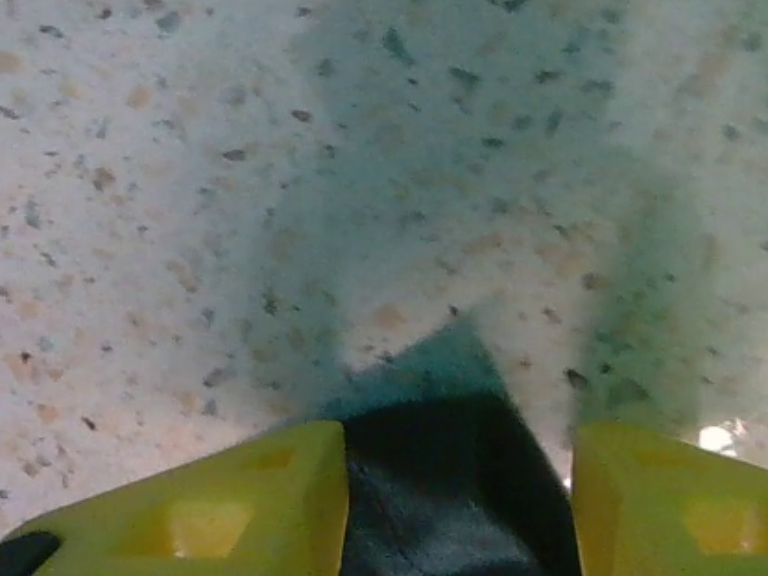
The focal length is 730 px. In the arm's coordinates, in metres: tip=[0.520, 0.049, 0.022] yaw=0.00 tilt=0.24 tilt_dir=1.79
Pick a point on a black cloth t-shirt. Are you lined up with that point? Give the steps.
Black cloth t-shirt: pixel (445, 495)
Where the gripper would land: (458, 456)
Gap right in the picture ~ -0.002 m
Gap up in the picture ~ -0.005 m
Picture right, in the arm's axes = (cos(yaw), sin(yaw)) = (cos(0.00), sin(0.00)) = (1.000, 0.000)
Picture up, in the arm's axes = (-sin(yaw), cos(yaw)) = (0.000, 1.000)
Move = gap right * picture right + gap up * picture up = -0.002 * (1.000, 0.000) + (-0.005) * (0.000, 1.000) = (-0.002, -0.005) m
Goal = tip + move = (0.520, 0.049) + (-0.002, -0.005) = (0.518, 0.044) m
Length of the move = sqrt((-0.002)**2 + (-0.005)**2) = 0.005 m
Lined up (within 0.02 m)? 0.005 < 0.02, so yes
